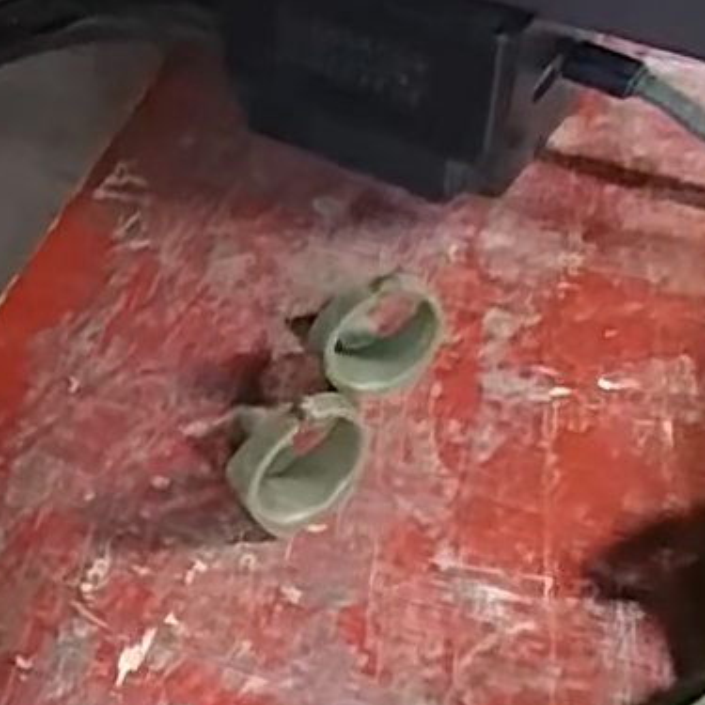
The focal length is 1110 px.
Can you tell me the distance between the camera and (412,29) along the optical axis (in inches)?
9.71

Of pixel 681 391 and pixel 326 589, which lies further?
pixel 681 391

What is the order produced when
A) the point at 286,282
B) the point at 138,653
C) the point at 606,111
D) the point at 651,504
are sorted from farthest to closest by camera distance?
1. the point at 606,111
2. the point at 286,282
3. the point at 651,504
4. the point at 138,653

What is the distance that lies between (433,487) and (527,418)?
0.026 metres

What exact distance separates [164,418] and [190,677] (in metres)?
0.056

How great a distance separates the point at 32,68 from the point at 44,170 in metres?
0.127

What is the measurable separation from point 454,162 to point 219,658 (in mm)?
134

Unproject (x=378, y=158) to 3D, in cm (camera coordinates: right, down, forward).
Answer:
(0.6, -4.8, 27.8)

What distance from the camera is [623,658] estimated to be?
7.58 inches

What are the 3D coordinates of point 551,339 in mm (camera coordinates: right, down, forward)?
(42, -3, 243)

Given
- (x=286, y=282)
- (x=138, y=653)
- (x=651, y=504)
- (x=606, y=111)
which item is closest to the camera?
(x=138, y=653)

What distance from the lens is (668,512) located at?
21.2 centimetres

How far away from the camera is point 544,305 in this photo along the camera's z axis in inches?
9.81

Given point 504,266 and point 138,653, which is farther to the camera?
point 504,266

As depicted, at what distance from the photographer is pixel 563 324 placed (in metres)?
0.246

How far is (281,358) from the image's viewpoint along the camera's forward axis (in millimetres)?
236

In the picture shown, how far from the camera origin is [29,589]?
194 millimetres

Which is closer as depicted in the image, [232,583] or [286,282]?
[232,583]

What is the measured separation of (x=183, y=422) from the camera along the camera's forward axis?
8.69 inches

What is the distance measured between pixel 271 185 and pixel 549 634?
131mm

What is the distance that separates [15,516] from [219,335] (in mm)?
59

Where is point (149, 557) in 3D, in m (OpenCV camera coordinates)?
(-0.037, 0.037, 0.199)

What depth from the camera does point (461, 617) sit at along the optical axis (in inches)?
7.70
